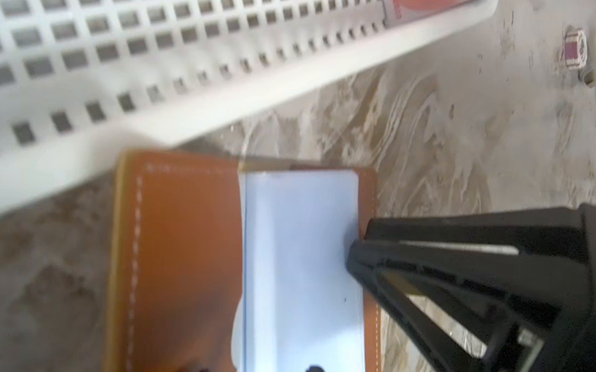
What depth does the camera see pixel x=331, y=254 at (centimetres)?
16.6 centimetres.

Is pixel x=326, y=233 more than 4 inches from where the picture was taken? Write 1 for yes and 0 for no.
1

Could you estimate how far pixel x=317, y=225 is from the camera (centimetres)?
16.1 centimetres.

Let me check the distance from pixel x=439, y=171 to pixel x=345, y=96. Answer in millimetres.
95 millimetres.

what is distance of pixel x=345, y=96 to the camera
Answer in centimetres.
18.3 centimetres.

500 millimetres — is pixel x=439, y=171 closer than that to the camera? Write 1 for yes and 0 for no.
1

